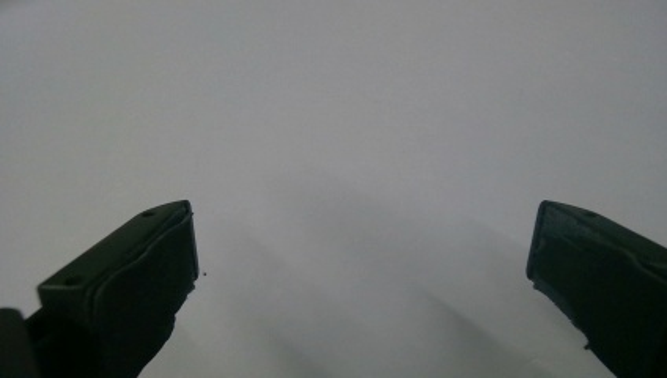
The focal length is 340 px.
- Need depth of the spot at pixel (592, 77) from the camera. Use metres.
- I'd estimate 0.185 m.
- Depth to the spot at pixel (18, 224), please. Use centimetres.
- Roughly 14.6 cm from the viewpoint.
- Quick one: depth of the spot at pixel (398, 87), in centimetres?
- Its depth is about 18.8 cm.
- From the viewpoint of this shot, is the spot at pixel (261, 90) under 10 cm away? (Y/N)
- N
